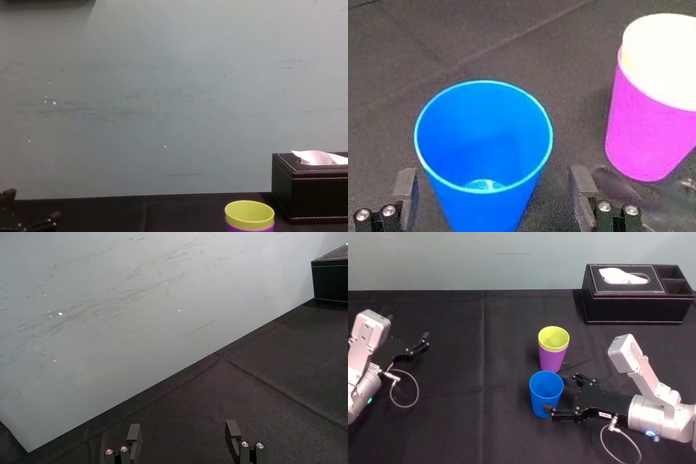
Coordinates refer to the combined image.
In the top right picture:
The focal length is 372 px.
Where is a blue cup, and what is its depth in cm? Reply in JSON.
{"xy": [484, 149], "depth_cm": 22.4}
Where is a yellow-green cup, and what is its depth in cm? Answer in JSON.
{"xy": [689, 61], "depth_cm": 18.7}
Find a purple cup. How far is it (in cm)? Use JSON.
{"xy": [654, 130], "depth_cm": 19.7}
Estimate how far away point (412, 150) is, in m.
0.260
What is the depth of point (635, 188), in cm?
23.4
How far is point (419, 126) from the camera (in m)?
0.174
